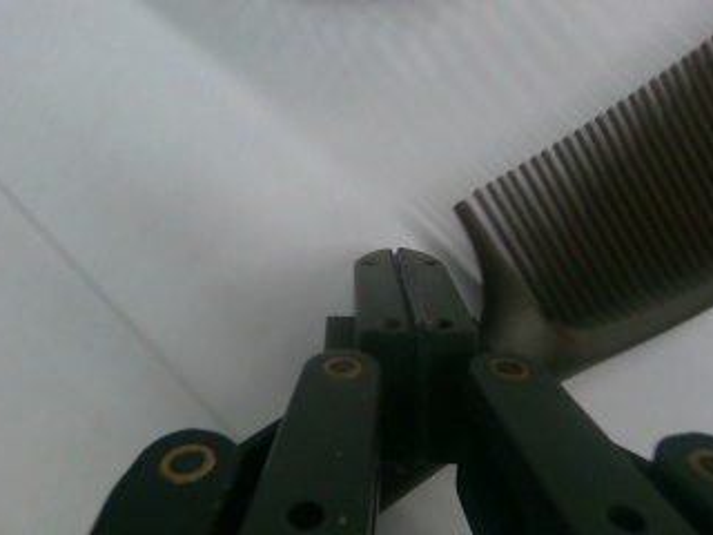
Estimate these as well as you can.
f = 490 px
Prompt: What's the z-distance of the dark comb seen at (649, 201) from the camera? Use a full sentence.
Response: The camera is separated from the dark comb seen at (649, 201) by 9.4 centimeters.

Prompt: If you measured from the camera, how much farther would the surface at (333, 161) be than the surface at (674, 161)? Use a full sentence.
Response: With the surface at (674, 161) set to zero depth, the surface at (333, 161) sits at 2.5 centimeters.

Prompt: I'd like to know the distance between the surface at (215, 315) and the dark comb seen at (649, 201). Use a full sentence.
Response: In the real scene, the surface at (215, 315) and the dark comb seen at (649, 201) are separated by 9.7 centimeters, point to point.

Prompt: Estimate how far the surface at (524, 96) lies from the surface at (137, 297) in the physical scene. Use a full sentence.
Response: The distance from the surface at (137, 297) to the surface at (524, 96) is 10.7 centimeters.

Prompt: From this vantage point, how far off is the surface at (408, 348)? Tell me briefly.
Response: The surface at (408, 348) sits 7.7 centimeters from the camera.

